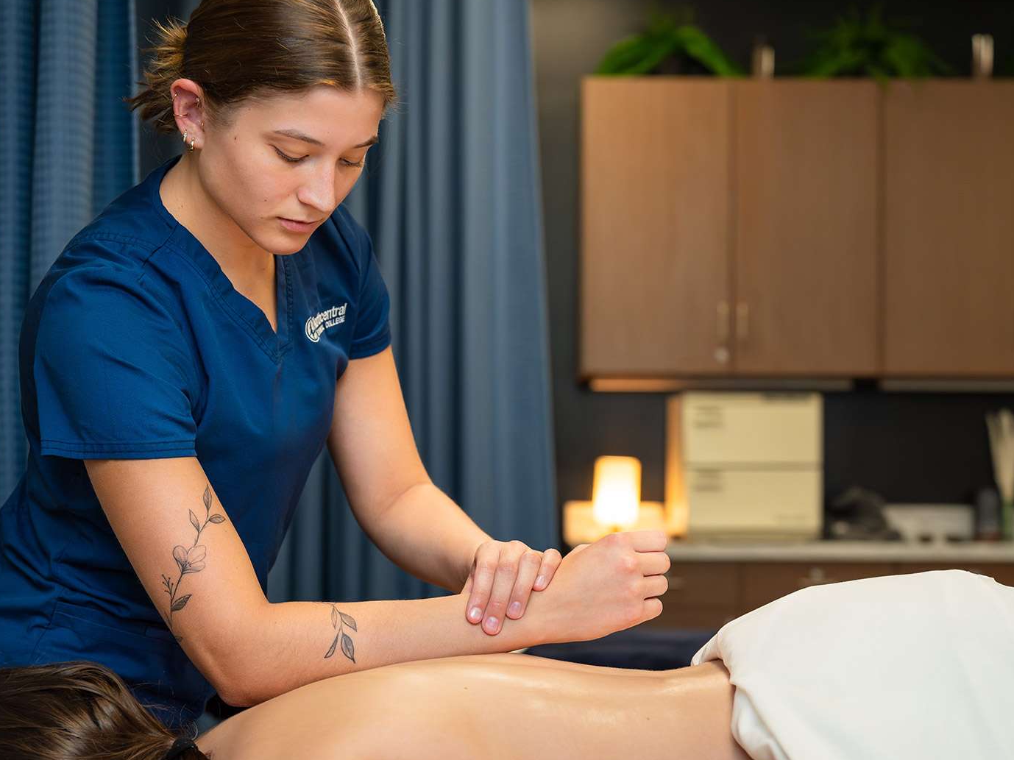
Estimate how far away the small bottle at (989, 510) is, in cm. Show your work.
Endpoints: (987, 487), (987, 541)
Actual size ~ 18.1 cm
Size in pixels = 541 - 487 = 54 px
Focal length ~ 1190 px
Distance = focal length * actual size / size in pixels = 1190 * 18.1 / 54 = 398.9 cm
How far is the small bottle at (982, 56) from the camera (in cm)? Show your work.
Endpoints: (982, 33), (983, 79)
Actual size ~ 15.2 cm
Size in pixels = sqrt((983 - 982)**2 + (79 - 33)**2) = 46 px
Distance = focal length * actual size / size in pixels = 1190 * 15.2 / 46 = 393.2 cm
